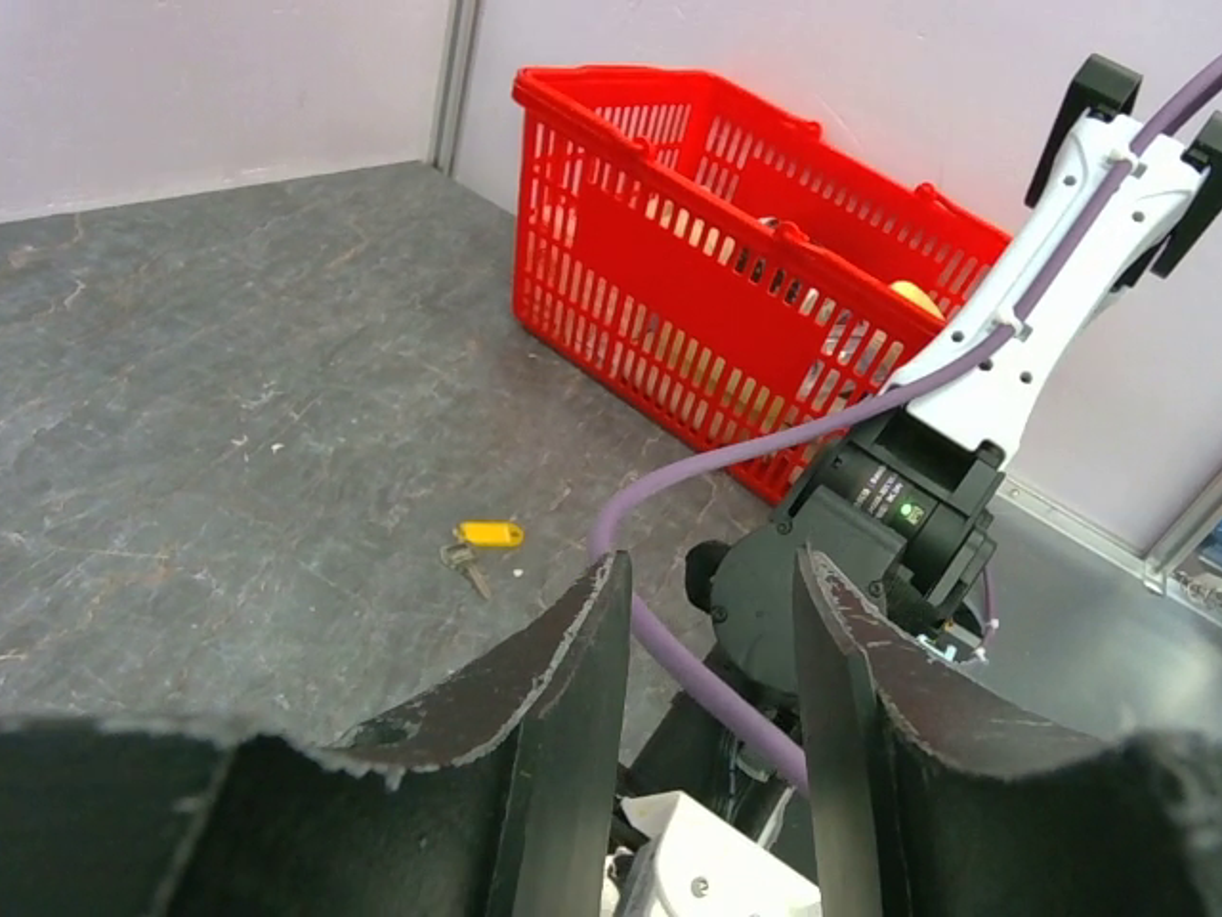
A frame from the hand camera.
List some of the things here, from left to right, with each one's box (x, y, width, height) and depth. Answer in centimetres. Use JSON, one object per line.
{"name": "yellow key tag", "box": [456, 522, 67, 26], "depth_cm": 60.4}
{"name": "red plastic basket", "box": [514, 67, 494, 382], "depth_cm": 68.1}

